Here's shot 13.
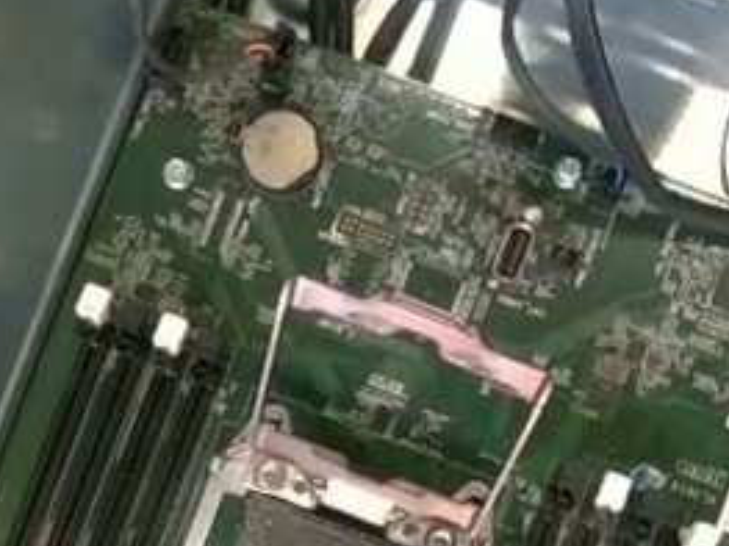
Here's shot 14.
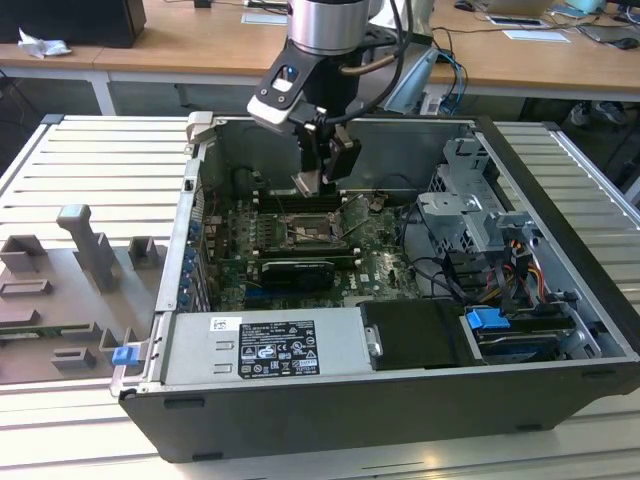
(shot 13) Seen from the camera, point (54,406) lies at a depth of 28.4 cm.
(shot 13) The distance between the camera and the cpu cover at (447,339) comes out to 28.4 cm.
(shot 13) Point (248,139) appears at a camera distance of 28.8 cm.
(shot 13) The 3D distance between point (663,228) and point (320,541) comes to 11.9 cm.
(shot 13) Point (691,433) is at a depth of 27.8 cm.
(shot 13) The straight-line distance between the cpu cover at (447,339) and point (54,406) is 10.3 cm.
